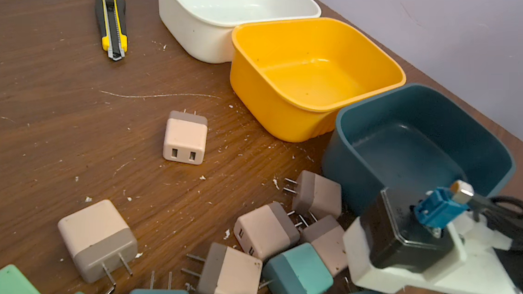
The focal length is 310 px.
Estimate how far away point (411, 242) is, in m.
0.141
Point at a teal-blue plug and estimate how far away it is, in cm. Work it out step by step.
Pixel: (296, 274)
Edges: (271, 293), (321, 260)
Size in the image = √((321 - 271)² + (293 - 260)²) = 60 px
Physical size ≈ 5.0 cm
Depth = focal length · physical size / size in the image = 310 · 5.0 / 60 = 25.8 cm
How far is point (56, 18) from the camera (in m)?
0.415
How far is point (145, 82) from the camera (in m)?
0.385
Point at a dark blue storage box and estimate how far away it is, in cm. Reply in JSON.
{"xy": [407, 140], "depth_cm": 45.8}
